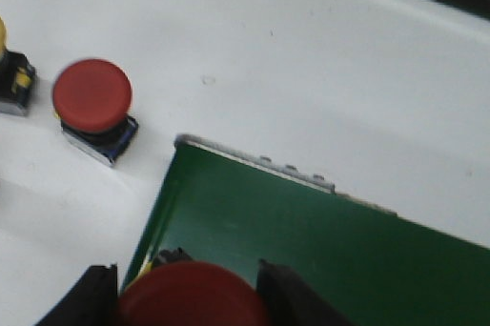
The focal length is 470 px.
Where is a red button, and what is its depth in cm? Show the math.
Pixel: (92, 91)
Opposite edges: (52, 96), (131, 96)
Size in the image = 131 - 52 = 79 px
Actual size ≈ 3.7 cm
Distance from the camera = focal length × actual size / size in the image = 470 × 3.7 / 79 = 22.0 cm
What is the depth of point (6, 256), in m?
0.283
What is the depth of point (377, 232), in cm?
22.5
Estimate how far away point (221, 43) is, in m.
0.321
